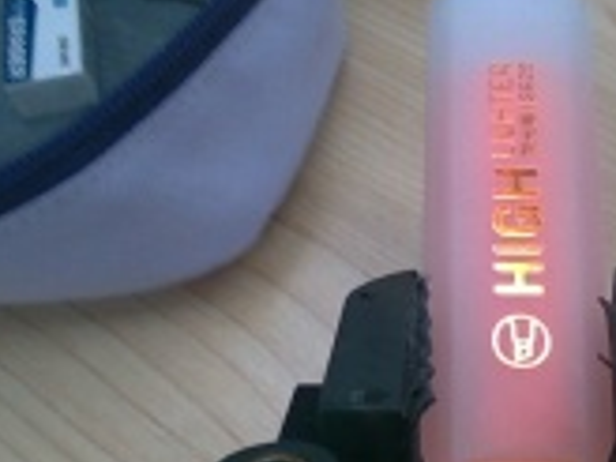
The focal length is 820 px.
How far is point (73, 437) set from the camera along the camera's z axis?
0.552 ft

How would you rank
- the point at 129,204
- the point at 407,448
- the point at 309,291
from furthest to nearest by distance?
1. the point at 309,291
2. the point at 129,204
3. the point at 407,448

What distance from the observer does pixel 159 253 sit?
16.2 centimetres

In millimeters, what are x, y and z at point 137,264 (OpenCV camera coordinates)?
(-31, 7, 162)

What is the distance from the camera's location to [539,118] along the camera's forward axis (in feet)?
0.32

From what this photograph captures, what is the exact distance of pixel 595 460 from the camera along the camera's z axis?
8.1cm

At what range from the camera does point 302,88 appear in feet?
0.59

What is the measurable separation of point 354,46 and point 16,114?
8.2 centimetres

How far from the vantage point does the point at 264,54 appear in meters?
0.17

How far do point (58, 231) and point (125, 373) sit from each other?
0.04m

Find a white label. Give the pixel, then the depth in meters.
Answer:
[43,20], 0.209 meters

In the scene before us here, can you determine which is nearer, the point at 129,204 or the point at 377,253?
the point at 129,204

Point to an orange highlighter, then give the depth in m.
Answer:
(516, 276), 0.091 m

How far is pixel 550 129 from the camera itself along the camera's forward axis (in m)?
0.10

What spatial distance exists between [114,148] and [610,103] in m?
0.12

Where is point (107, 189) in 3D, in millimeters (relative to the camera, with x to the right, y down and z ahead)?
(-34, -7, 151)

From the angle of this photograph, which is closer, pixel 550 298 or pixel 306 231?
pixel 550 298

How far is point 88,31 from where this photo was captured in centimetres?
21.2

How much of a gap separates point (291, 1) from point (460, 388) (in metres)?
0.11
